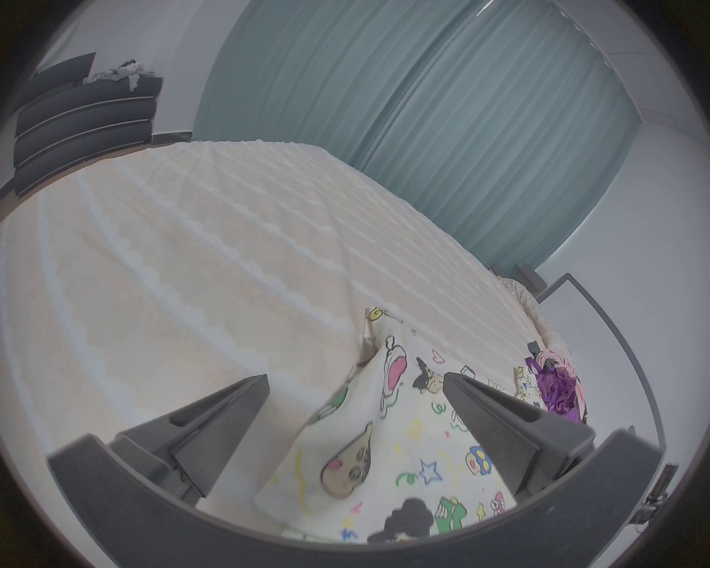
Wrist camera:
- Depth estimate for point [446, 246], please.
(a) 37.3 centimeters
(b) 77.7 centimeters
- b
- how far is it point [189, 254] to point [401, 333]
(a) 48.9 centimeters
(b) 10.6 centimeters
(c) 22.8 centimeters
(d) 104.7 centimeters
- c
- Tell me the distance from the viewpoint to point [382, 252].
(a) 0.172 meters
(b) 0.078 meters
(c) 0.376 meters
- c
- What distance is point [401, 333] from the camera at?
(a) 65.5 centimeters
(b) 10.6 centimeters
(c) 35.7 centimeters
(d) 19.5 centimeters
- d
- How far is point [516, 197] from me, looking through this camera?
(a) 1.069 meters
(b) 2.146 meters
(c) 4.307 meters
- a
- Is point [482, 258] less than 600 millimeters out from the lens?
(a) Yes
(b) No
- b
